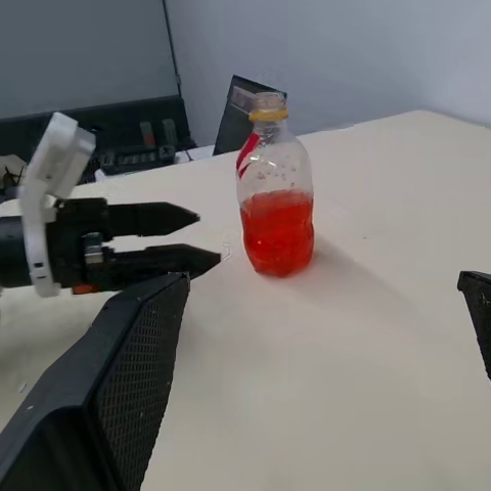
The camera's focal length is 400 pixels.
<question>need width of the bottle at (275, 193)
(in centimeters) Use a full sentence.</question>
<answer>The span of the bottle at (275, 193) from edge to edge is 7 centimeters.</answer>
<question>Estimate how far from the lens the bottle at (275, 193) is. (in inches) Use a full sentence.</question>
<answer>The bottle at (275, 193) has a depth from the camera of 14 inches.</answer>
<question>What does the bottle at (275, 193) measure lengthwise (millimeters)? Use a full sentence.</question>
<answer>In real life, the bottle at (275, 193) is about 167 millimeters long.</answer>
